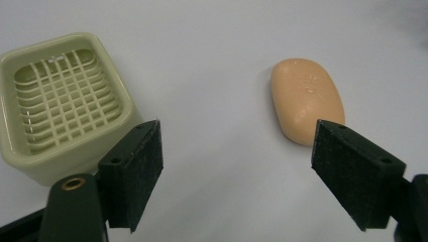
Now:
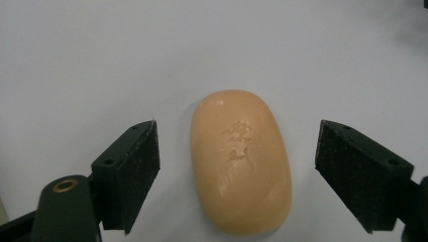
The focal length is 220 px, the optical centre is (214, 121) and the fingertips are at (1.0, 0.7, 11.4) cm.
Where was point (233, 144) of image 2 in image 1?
[306, 85]
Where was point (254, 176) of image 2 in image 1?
[322, 105]
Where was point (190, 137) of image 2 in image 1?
[270, 84]
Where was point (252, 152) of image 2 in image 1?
[319, 91]
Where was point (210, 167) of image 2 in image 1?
[290, 97]
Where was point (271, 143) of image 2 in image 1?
[331, 89]
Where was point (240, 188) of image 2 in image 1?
[312, 110]
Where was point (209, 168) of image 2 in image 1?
[289, 98]
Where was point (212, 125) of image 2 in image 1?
[290, 74]
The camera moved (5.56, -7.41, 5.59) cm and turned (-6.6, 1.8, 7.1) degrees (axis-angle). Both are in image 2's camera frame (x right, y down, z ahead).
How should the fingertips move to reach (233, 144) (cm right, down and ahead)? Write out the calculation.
In image 1: (306, 85)
Lens distortion: small
With the camera's turn undone = (306, 85) rotated by (6.6, -1.8, -7.1) degrees = (294, 48)
Parallax in y = 48 − 144 = -96 px
Pixels from centre = 48 − 121 = -73 px
Depth = (focal length × move down − pixels from centre × move ahead) ÷ parallax = (220 × (-7.41) − (-73) × 5.59) ÷ (-96) = (-1630.2 − (-408.07)) ÷ (-96) = -1222.13 ÷ (-96) = 12.7 cm
Right of the camera = (x − centre x) × depth ÷ focal length = (233 − 214) × 12.7 ÷ 220 = 1.1 cm
Down from the camera = (y − centre y) × depth ÷ focal length = (144 − 121) × 12.7 ÷ 220 = 1.3 cm
Offset = (right, down, depth) − fingertips = (1.1, 1.3, 12.7) − (1.0, 0.7, 11.4) = (0.1, 0.6, 1.3) cm
Between the fingers? maybe
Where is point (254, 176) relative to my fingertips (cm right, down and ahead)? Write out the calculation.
In image 1: (322, 105)
Lens distortion: small
With the camera's turn undone = (322, 105) rotated by (6.6, -1.8, -7.1) degrees = (311, 67)
Parallax in y = 67 − 176 = -109 px
Pixels from centre = 67 − 121 = -54 px
Depth = (focal length × move down − pixels from centre × move ahead) ÷ parallax = (220 × (-7.41) − (-54) × 5.59) ÷ (-109) = (-1630.2 − (-301.86)) ÷ (-109) = -1328.34 ÷ (-109) = 12.2 cm
Right of the camera = (x − centre x) × depth ÷ focal length = (254 − 214) × 12.2 ÷ 220 = 2.2 cm
Down from the camera = (y − centre y) × depth ÷ focal length = (176 − 121) × 12.2 ÷ 220 = 3.0 cm
Offset = (right, down, depth) − fingertips = (2.2, 3.0, 12.2) − (1.0, 0.7, 11.4) = (1.2, 2.3, 0.8) cm
Between the fingers? no
